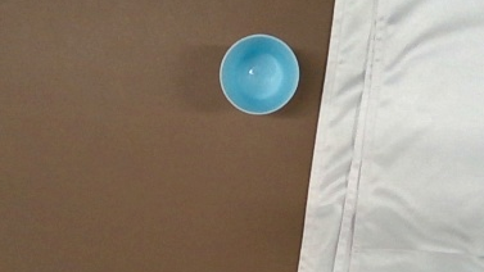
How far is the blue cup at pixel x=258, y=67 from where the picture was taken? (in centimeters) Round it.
56
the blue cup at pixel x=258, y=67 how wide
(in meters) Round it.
0.08
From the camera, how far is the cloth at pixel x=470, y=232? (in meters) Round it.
0.57
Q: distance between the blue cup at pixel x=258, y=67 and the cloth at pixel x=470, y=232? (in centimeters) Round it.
31
